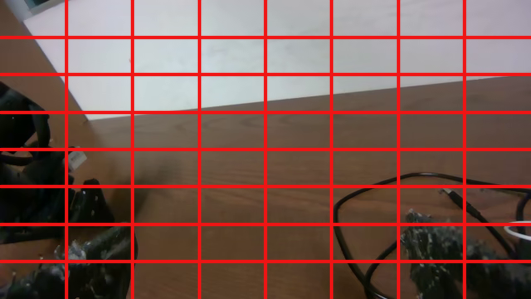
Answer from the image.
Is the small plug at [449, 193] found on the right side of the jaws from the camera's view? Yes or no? yes
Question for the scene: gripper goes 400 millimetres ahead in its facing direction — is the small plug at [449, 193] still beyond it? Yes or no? no
